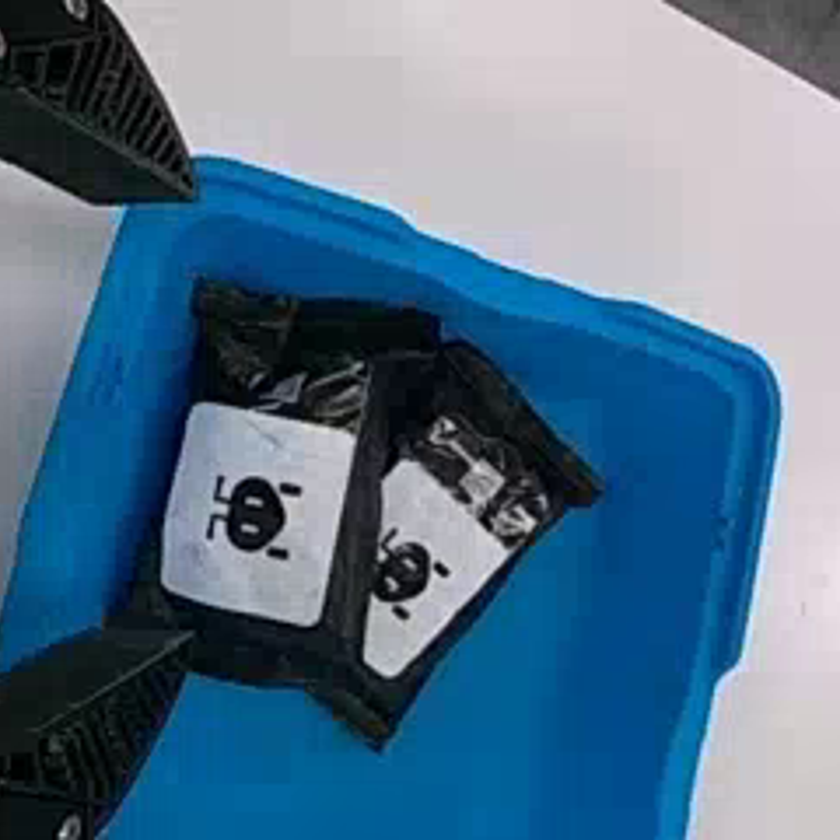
Q: Please state whether the white label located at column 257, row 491 is down or up from the blue bin located at column 551, row 733 in the image frame.
a: up
b: down
A: a
Q: Does the width of the white label fall short of 13 cm?
a: No
b: Yes
A: b
Q: Where is the white label relative to the blue bin located at column 551, row 733 in the image, left or right?
a: left
b: right
A: a
Q: For the blue bin located at column 551, row 733, the stationary target, which direction must the black packet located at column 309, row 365 be moved horizontally in the image?
a: left
b: right
A: b
Q: The blue bin located at column 551, row 733 is the goal: which vertical direction on screen gets the black packet there?
a: up
b: down
A: b
